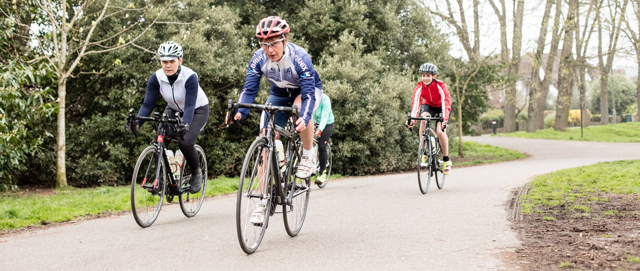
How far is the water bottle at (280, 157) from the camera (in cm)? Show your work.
Edge pixels: (277, 139), (284, 171)
True size ~ 30.3 cm
Apparent size = sqrt((284 - 277)**2 + (171 - 139)**2) = 33 px
Focal length ~ 550 px
Distance = focal length * true size / apparent size = 550 * 30.3 / 33 = 505.0 cm
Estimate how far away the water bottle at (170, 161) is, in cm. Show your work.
Edge pixels: (166, 149), (174, 174)
True size ~ 30.4 cm
Apparent size = sqrt((174 - 166)**2 + (174 - 149)**2) = 26 px
Distance = focal length * true size / apparent size = 550 * 30.4 / 26 = 643.1 cm
